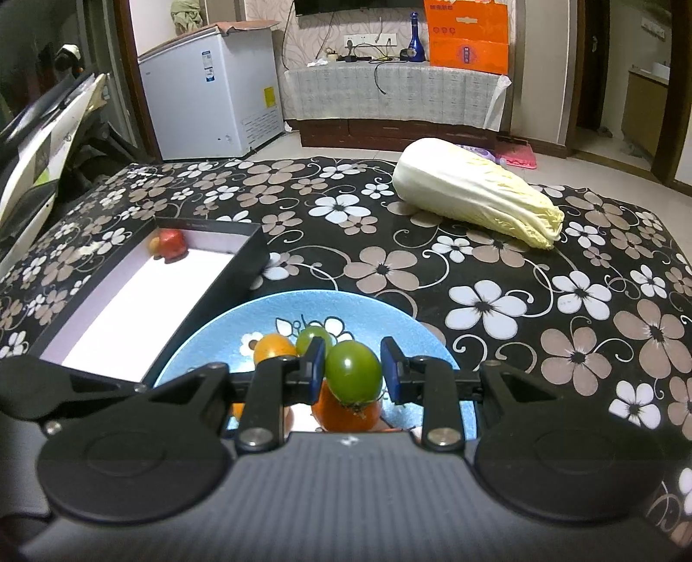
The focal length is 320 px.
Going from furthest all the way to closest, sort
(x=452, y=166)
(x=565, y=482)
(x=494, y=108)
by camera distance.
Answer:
(x=494, y=108)
(x=452, y=166)
(x=565, y=482)

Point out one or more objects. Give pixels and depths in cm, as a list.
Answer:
- red fruit (172, 243): 32.3 cm
- plate (208, 341): 21.5 cm
- napa cabbage (478, 193): 30.9 cm
- orange fruit (346, 413): 13.1 cm
- flower-print bench (498, 302): 25.9 cm
- green tomato (353, 373): 12.4 cm

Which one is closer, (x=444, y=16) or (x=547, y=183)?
(x=444, y=16)

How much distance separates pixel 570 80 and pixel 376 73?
3.906ft

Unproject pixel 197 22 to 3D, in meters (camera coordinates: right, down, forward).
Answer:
(-1.161, -1.844, 1.691)

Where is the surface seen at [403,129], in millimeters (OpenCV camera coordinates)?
(279, -732, 1606)

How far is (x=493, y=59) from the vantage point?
119.2 centimetres

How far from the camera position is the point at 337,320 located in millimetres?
235

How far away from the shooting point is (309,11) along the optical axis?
1579 millimetres

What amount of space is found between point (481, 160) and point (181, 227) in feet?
1.140

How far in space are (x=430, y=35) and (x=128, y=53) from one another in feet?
6.388

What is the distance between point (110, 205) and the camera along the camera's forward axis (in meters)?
0.504

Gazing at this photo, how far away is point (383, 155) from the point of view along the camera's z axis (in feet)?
5.501

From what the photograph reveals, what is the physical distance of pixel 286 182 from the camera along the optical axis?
0.471 m

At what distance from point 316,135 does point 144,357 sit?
180.6 centimetres

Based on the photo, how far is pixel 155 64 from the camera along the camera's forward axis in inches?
58.76

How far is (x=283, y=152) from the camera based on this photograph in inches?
73.49
